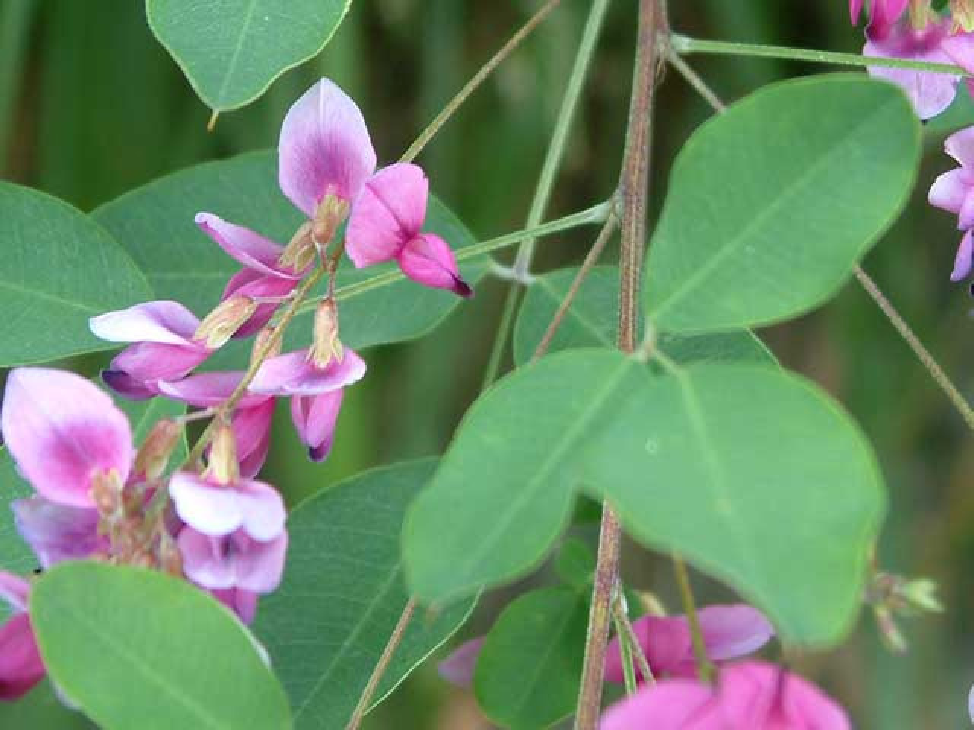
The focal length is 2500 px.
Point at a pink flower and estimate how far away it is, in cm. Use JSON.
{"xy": [679, 641], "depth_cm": 20.5}
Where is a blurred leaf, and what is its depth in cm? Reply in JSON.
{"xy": [273, 218], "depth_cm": 22.6}
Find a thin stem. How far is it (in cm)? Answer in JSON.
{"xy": [804, 55], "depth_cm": 20.1}
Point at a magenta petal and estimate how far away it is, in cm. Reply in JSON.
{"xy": [323, 148], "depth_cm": 18.9}
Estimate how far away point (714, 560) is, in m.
0.150
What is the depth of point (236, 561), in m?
0.172
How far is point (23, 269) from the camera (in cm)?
20.8
